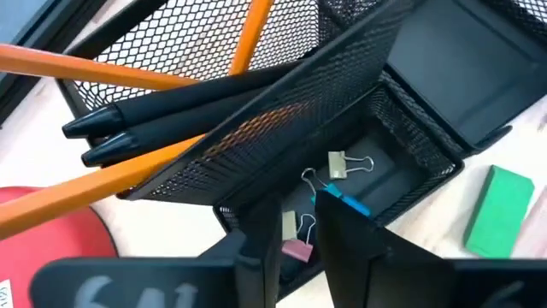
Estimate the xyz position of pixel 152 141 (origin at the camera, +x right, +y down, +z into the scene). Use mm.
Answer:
(-33, -4, 73)

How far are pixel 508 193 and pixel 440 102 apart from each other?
5.9cm

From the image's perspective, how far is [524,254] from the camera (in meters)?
0.138

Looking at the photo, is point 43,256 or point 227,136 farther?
point 43,256

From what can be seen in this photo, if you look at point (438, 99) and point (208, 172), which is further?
point (438, 99)

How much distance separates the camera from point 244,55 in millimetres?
106

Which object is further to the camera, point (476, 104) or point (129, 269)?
point (476, 104)

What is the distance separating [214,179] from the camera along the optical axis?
3.94 inches

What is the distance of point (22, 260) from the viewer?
0.155 metres

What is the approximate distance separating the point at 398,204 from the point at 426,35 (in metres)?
0.109

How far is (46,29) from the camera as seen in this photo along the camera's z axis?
0.683 ft

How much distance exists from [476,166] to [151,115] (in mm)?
164

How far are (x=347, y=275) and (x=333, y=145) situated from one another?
0.331 ft

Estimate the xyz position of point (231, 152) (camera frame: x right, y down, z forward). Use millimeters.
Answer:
(-14, -1, 90)

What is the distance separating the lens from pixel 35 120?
21.0 centimetres

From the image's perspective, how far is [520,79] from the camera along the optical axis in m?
0.156

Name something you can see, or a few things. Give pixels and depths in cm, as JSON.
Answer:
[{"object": "organizer", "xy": [402, 120], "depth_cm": 13.4}]

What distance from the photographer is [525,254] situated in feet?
0.454
